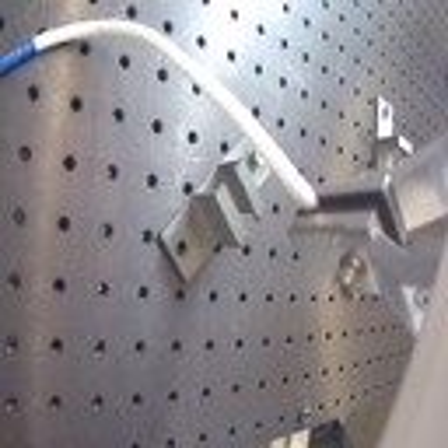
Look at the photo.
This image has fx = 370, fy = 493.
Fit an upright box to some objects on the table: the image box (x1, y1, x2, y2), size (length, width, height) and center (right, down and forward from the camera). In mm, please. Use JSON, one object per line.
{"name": "gray metal bracket", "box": [158, 140, 270, 280], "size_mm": [81, 31, 29], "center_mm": [1, -9, 224]}

